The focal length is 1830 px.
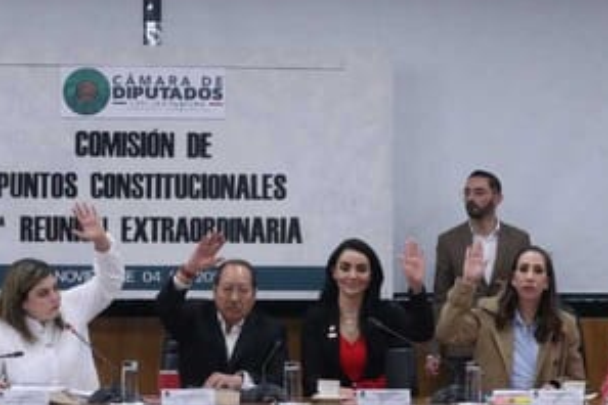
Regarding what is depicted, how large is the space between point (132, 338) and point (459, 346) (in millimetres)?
2221

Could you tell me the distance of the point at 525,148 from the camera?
30.3 feet

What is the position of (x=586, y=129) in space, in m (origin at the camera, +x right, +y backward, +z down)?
(1.42, -9.29, -0.37)

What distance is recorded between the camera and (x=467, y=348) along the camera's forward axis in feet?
23.4

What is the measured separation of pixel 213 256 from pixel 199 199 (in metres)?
2.32

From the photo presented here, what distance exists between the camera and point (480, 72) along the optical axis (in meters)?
9.21

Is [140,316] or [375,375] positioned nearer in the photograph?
[375,375]

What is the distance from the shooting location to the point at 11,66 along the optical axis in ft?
28.3

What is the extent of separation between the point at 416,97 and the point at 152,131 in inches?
53.4

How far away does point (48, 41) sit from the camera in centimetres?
884

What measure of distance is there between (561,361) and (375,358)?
647 millimetres

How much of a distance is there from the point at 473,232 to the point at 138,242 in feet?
5.29

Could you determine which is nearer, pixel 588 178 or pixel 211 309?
pixel 211 309

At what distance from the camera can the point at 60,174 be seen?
340 inches

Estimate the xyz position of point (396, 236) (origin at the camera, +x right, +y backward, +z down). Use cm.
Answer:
(45, -909, 17)

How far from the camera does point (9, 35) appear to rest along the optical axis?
887 cm

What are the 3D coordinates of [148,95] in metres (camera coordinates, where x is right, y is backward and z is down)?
(-0.74, -8.73, -0.51)

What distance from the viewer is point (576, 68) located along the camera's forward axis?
930 centimetres

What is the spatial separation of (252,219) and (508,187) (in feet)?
4.45

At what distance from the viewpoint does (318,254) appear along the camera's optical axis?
345 inches

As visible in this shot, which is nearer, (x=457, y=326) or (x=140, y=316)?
(x=457, y=326)
